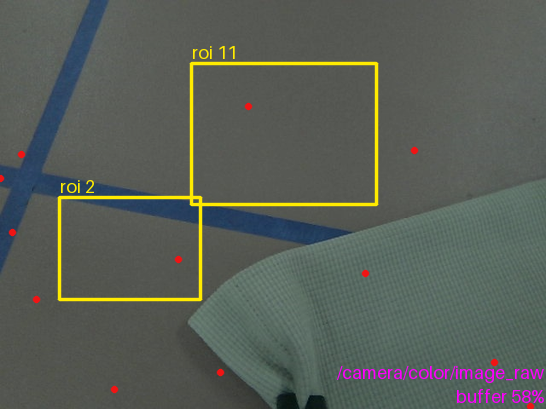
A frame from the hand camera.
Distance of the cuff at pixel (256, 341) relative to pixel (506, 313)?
Roughly 4.3 in
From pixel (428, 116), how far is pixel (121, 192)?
Roughly 6.2 in
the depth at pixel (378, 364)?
Roughly 6.5 in
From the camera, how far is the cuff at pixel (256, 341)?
Roughly 6.3 in
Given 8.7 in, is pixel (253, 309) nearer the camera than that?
Yes
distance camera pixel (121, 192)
Roughly 7.2 in
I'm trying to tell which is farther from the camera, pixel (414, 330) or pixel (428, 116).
Pixel (428, 116)
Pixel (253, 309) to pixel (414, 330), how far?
Roughly 2.7 in
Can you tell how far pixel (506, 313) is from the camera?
Roughly 6.8 in
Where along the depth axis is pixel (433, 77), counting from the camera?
Roughly 8.3 in
